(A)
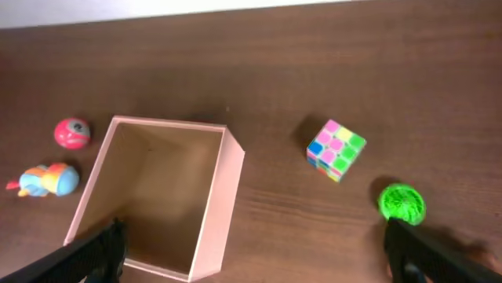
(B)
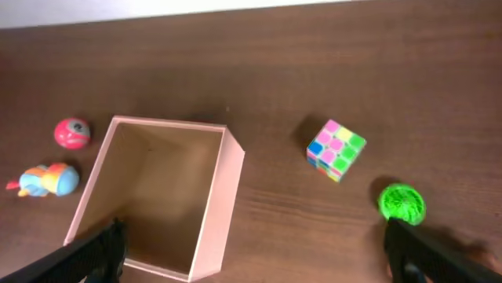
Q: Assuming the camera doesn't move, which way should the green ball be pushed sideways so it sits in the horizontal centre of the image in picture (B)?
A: left
